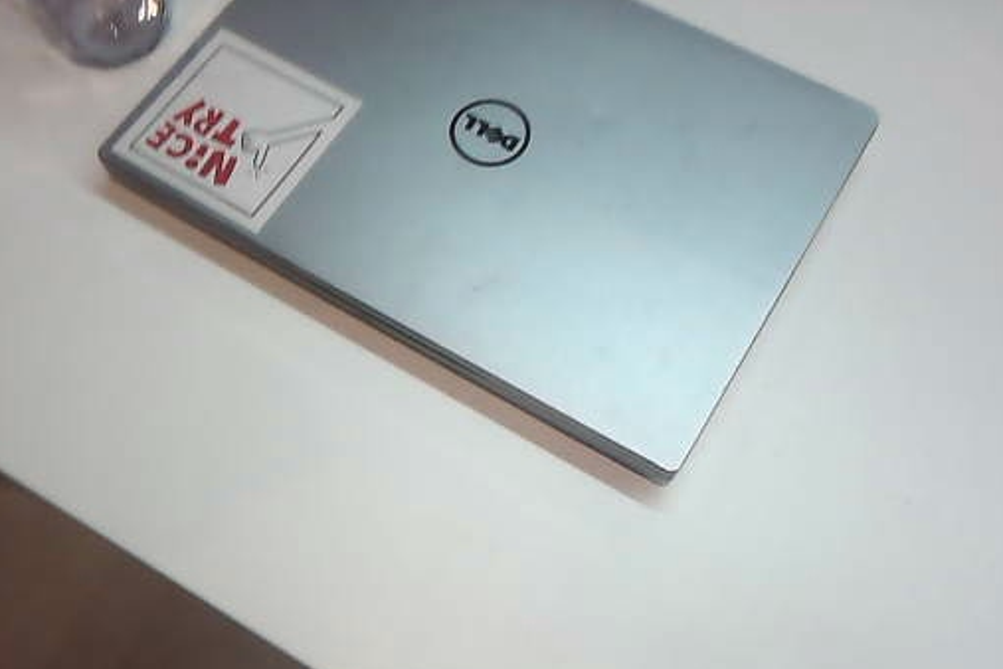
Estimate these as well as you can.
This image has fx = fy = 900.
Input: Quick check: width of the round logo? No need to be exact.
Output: 4 cm
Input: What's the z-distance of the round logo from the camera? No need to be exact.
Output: 45 cm
